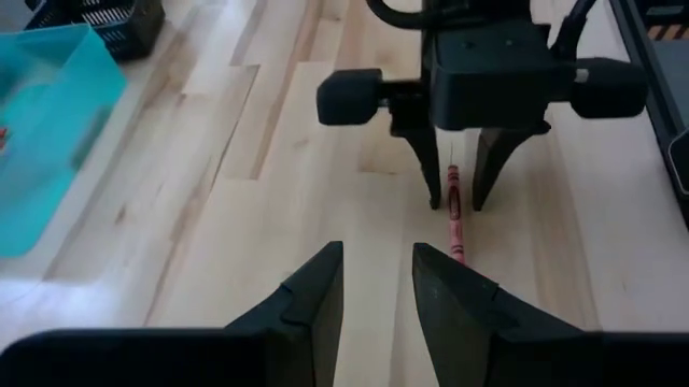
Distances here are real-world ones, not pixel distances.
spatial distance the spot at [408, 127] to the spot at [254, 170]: 16 centimeters
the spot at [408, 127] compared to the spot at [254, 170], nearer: the spot at [408, 127]
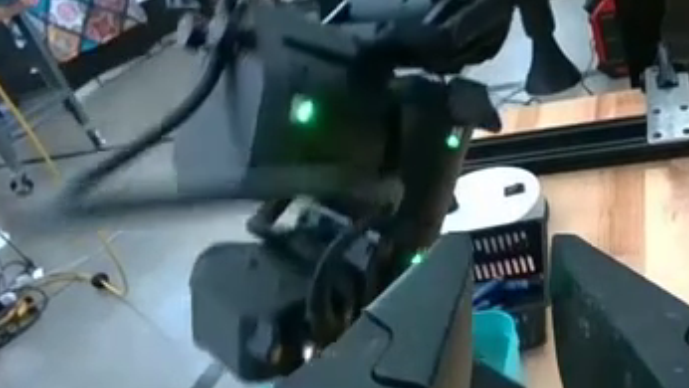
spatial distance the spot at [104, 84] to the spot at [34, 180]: 170 centimeters
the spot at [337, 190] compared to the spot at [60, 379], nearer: the spot at [337, 190]
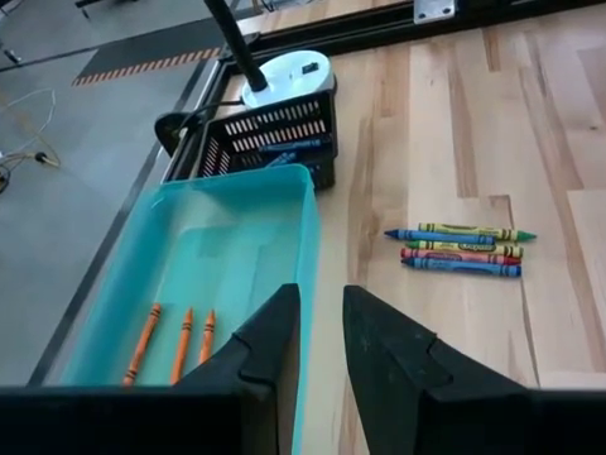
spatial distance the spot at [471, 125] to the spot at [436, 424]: 43 centimeters
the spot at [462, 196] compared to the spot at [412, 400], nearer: the spot at [412, 400]
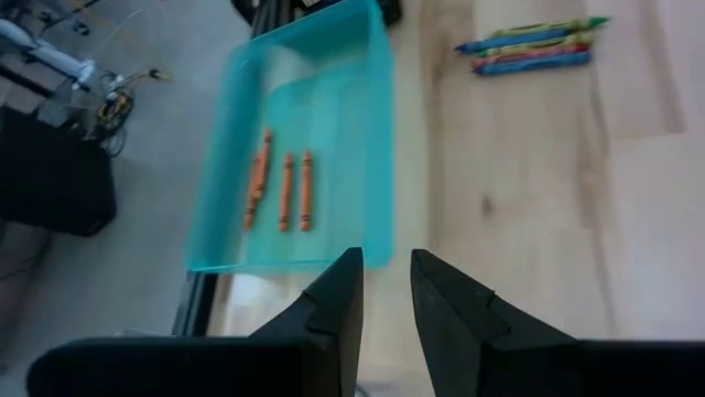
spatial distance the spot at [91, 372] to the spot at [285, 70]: 43 centimeters
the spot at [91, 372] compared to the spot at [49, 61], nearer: the spot at [91, 372]
